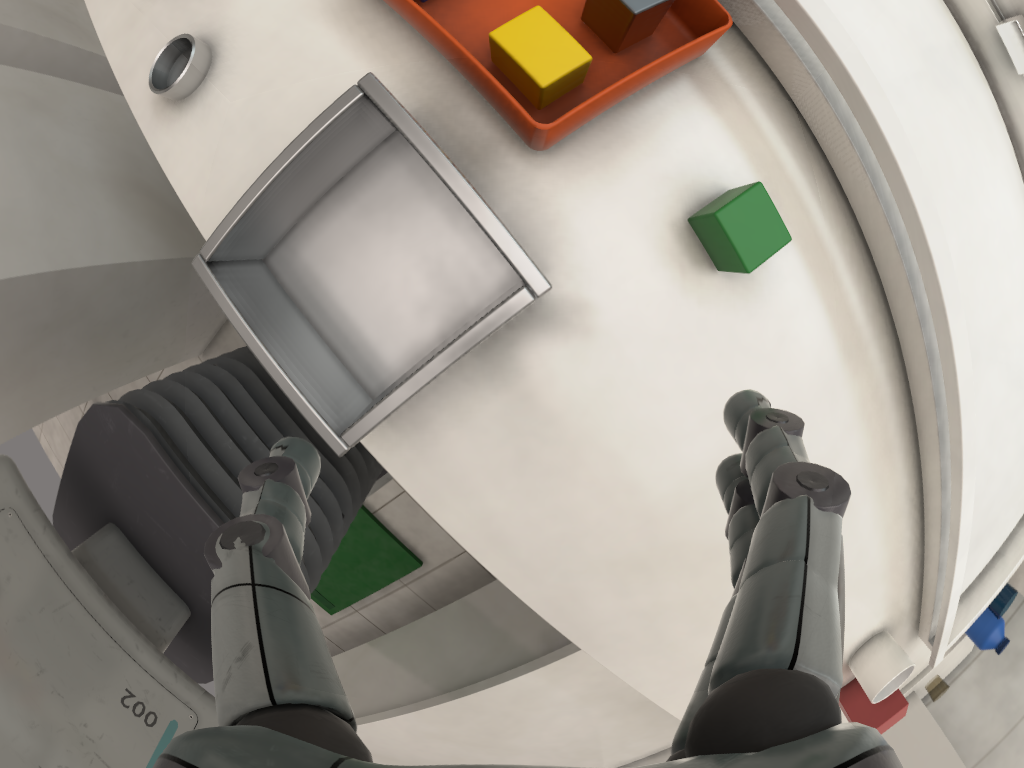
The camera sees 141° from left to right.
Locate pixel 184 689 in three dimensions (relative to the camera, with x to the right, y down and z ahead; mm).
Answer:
(-279, 261, 207)

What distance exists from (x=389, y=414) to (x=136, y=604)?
37.4 cm

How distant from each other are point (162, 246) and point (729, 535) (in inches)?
37.98

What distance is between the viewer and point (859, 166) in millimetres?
195

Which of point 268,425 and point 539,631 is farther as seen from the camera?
point 539,631

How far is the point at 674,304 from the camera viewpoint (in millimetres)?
264

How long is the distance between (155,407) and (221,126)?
26.2 cm

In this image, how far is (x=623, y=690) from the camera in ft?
2.385

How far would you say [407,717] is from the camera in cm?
77.0

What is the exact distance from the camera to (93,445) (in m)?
0.262

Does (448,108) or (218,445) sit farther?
(218,445)

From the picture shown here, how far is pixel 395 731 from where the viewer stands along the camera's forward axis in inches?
31.43

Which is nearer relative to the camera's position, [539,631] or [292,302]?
[292,302]

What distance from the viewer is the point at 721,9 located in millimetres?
160

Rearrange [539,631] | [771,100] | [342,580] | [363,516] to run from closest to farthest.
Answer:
[771,100] → [539,631] → [363,516] → [342,580]

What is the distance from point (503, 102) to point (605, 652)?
47.4 cm

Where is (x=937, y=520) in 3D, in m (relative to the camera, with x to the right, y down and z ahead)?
(0.508, 0.163, 0.291)

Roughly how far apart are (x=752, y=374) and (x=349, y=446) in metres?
0.280

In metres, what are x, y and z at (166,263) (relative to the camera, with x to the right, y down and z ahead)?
(-0.691, -0.241, 0.608)

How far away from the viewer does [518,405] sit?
284mm

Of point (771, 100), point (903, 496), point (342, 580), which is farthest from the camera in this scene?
point (342, 580)

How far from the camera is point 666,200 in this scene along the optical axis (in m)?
0.244

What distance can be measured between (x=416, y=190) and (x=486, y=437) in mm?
173
